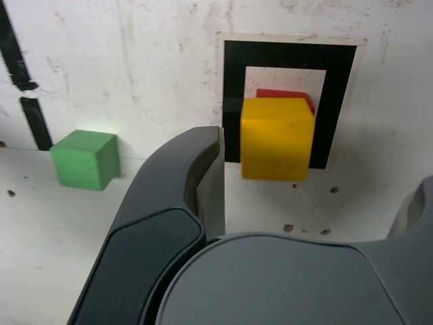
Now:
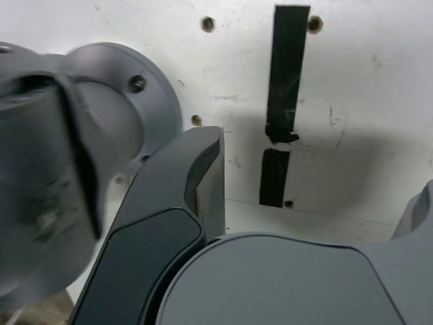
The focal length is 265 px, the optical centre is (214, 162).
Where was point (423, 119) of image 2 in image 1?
[112, 63]
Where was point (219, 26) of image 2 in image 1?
out of view
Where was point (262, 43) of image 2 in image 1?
out of view
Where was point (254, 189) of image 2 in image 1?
[28, 136]
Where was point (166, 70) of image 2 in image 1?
out of view
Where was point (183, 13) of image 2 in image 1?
out of view
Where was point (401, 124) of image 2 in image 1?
[100, 68]
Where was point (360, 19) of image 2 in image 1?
out of view
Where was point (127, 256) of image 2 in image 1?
on the gripper
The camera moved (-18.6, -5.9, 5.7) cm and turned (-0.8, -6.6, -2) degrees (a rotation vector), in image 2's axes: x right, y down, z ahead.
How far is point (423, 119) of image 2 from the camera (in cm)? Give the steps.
Same point in image 1: (112, 63)
Lens distortion: small
Corrected for the turn = (112, 63) rotated by (0.8, 6.6, 2) degrees = (149, 60)
Disparity in x = 149 - 423 = -274 px
Pixels from centre = 149 - 214 = -65 px
Depth = (focal length * move right - pixels from centre * move ahead) / disparity = (265 * (-18.6) - (-65) * 5.7) / (-274) = (-4929 - (-370.5)) / (-274) = -4558.5 / (-274) = 16.6 cm
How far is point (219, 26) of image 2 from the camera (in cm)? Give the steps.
Same point in image 1: out of view, so can't triangulate
Estimated depth ≈ 16.2 cm
